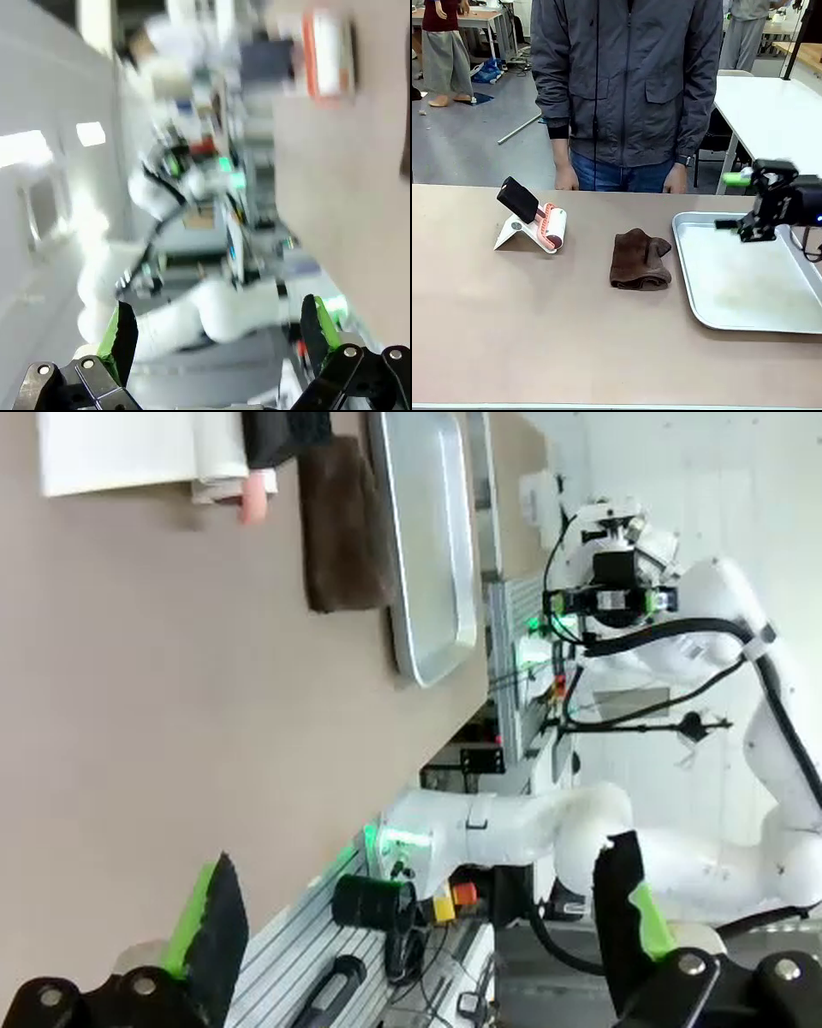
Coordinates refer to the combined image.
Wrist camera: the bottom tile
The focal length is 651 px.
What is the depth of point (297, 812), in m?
0.541
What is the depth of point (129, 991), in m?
0.086
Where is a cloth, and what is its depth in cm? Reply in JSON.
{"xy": [345, 520], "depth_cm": 59.1}
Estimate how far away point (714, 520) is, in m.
3.175
